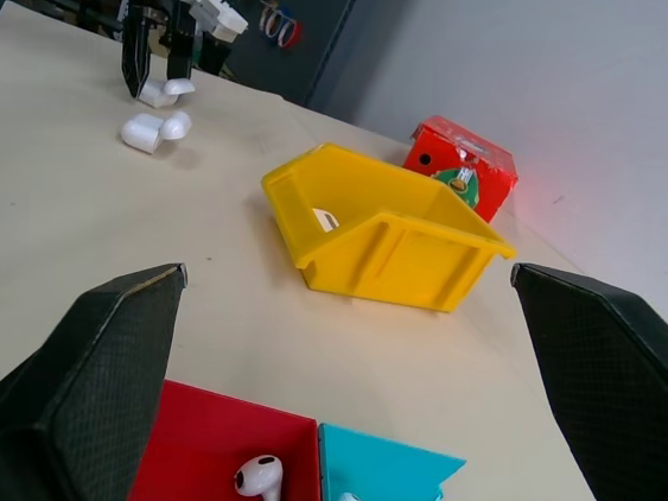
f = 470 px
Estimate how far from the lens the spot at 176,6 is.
454 millimetres
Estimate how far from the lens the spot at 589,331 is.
75 millimetres
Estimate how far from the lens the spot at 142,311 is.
78 millimetres
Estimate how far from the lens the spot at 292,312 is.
321 millimetres
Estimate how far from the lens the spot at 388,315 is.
376 millimetres
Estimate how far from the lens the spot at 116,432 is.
66 millimetres
